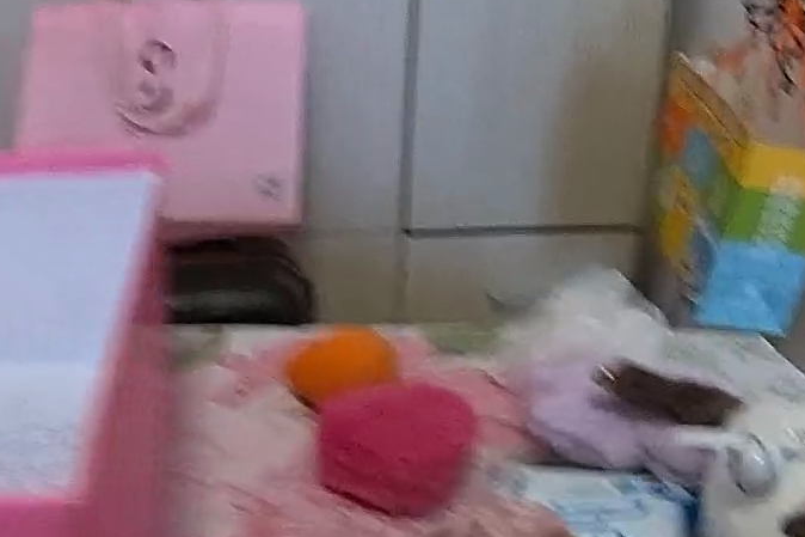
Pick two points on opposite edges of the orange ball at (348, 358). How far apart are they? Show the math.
Physical span ≈ 5.1 cm
Opposite edges: (286, 383), (390, 342)
Span in the image = √((390 − 286)² + (383 − 342)²) = 112 px
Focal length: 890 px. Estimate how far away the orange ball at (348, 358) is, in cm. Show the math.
Distance = focal length × physical span / span in the image = 890 × 5.1 / 112 = 40.5 cm
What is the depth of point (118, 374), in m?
0.198
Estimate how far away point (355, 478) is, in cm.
33.0
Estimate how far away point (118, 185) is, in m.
0.375
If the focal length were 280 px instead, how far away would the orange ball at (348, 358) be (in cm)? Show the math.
Distance = focal length × physical span / span in the image = 280 × 5.1 / 112 = 12.8 cm
